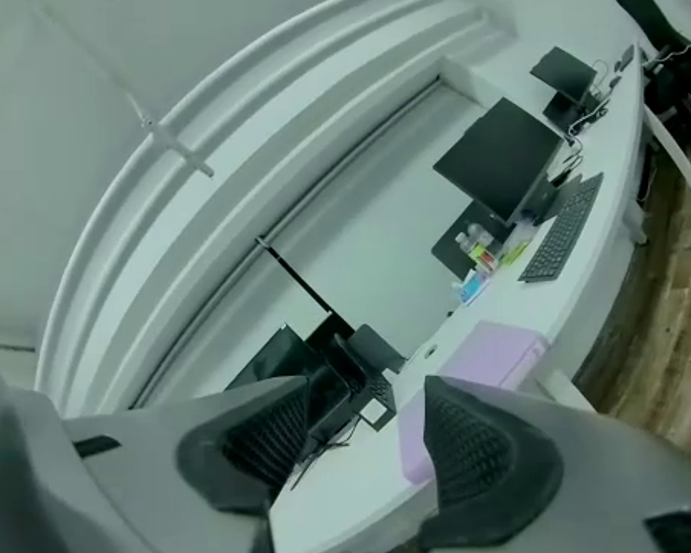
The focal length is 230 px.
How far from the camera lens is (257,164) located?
1149 mm

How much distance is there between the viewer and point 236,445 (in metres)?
0.056

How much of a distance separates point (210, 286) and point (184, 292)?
0.155 metres

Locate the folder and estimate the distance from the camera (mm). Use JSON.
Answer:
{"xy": [489, 352], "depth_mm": 383}

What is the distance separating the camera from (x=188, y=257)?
48.34 inches

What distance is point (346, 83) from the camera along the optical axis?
1.098 m

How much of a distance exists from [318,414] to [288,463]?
824 millimetres

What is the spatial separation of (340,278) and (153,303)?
3.837ft

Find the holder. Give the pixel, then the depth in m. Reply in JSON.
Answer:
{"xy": [373, 390], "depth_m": 0.659}

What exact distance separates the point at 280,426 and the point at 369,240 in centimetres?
121.6

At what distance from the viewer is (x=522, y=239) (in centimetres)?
74.7

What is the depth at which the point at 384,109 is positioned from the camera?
1.228m

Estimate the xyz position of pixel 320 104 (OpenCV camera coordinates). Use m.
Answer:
(-0.159, -0.971, 1.115)

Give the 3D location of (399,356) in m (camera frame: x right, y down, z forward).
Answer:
(0.214, 0.325, 0.889)

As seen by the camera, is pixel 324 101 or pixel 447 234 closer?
pixel 447 234

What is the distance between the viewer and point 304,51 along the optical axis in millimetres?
1039

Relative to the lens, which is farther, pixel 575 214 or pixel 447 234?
pixel 447 234

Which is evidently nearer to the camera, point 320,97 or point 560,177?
point 560,177

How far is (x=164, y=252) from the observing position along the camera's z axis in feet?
3.633
